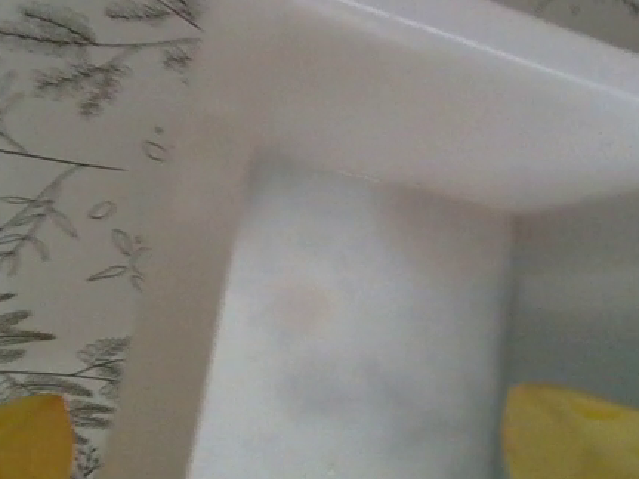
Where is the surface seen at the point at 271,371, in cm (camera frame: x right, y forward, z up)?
(-1.3, 15.3, -3.5)

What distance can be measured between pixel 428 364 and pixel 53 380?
0.100m

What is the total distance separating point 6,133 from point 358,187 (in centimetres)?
9.5

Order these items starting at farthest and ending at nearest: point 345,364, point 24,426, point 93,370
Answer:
point 345,364 → point 93,370 → point 24,426

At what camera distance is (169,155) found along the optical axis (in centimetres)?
15.1

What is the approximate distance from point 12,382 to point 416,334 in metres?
0.106

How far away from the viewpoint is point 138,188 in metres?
0.147

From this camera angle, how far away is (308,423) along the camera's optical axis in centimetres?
15.5

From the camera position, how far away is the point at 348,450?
157mm

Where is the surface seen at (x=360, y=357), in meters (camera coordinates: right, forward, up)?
(0.011, 0.161, -0.032)

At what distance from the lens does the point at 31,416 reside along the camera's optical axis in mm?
79

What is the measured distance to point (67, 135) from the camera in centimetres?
14.3

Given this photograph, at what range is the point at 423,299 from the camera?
16.9 centimetres

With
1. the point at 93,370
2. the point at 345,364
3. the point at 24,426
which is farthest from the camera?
the point at 345,364

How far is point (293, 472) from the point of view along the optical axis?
0.152 meters

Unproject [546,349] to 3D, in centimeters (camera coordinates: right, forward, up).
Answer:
(6.2, 16.5, -3.0)

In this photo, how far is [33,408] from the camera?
82 mm

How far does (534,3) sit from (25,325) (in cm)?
18.8

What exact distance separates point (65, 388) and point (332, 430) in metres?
0.069

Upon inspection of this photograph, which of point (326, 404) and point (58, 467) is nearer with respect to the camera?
point (58, 467)

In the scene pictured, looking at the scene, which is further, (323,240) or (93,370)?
(323,240)

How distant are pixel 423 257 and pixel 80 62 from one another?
109mm
